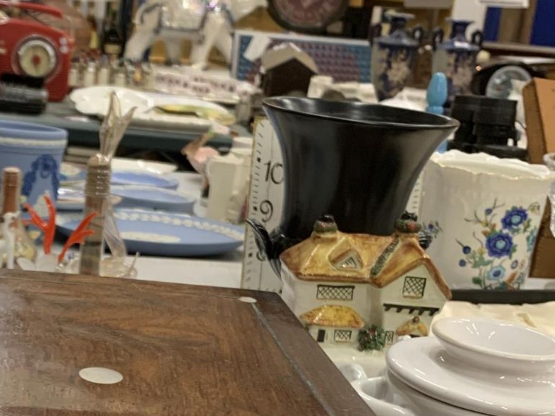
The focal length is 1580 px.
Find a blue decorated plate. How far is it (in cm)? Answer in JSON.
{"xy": [170, 233], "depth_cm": 177.9}
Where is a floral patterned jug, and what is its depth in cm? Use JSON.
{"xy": [483, 217], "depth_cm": 146.3}
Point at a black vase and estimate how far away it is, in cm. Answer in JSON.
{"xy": [347, 165], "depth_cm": 120.2}
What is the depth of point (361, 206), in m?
1.22
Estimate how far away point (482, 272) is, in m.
1.49
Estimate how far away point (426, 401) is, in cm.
102.6
